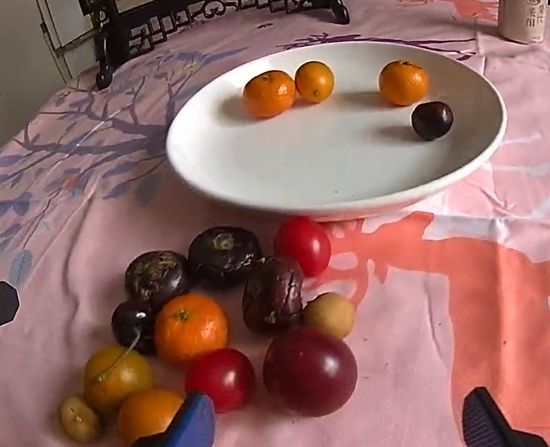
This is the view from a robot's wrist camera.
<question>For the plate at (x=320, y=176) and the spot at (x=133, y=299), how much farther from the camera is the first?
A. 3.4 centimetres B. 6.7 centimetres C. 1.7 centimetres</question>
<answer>B</answer>
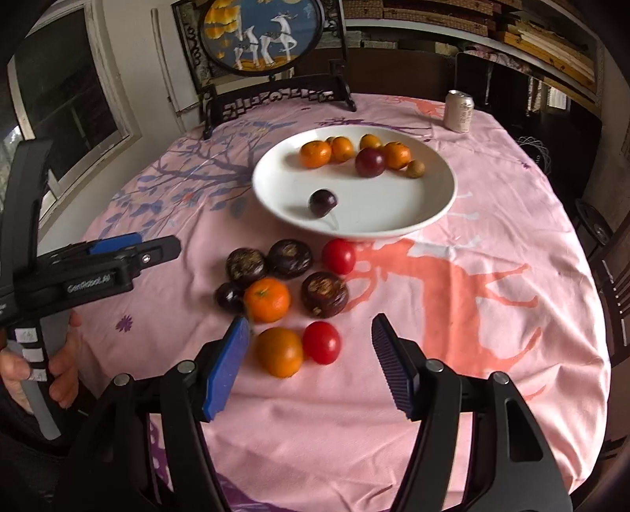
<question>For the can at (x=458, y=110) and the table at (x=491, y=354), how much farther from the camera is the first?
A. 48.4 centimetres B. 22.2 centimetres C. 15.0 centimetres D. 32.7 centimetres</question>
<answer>B</answer>
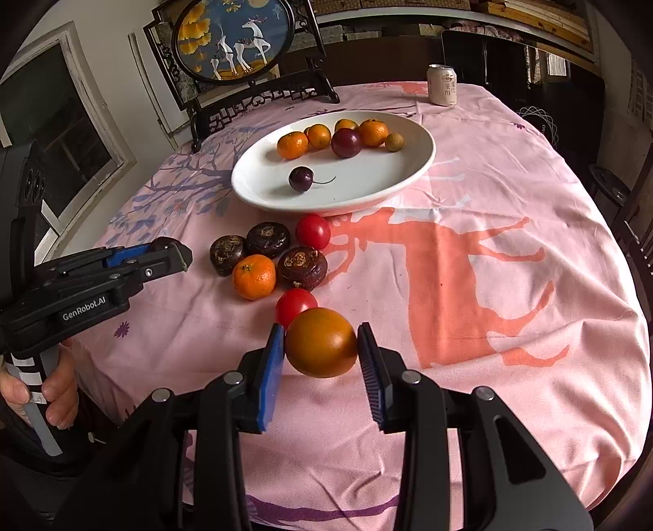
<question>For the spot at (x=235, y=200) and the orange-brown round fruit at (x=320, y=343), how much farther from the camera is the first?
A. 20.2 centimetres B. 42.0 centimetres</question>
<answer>A</answer>
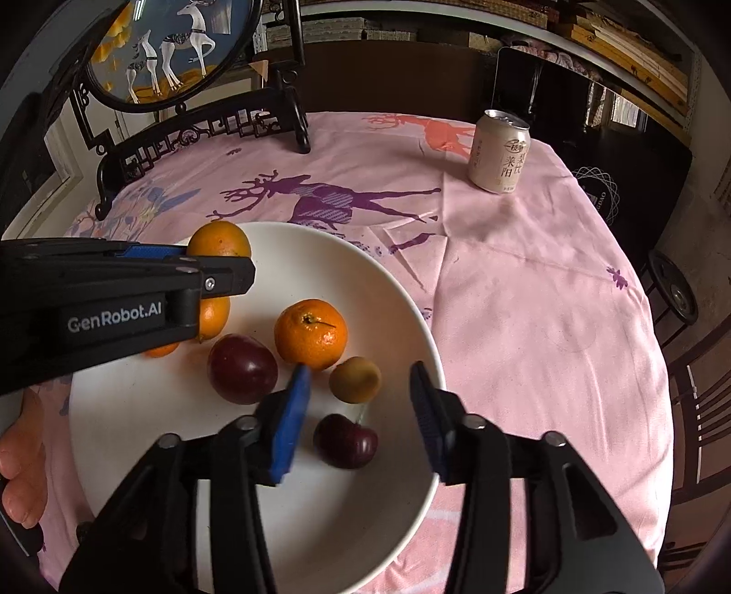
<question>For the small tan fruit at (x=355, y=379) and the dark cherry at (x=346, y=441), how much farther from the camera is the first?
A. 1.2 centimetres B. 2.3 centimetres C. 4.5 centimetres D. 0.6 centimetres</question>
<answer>B</answer>
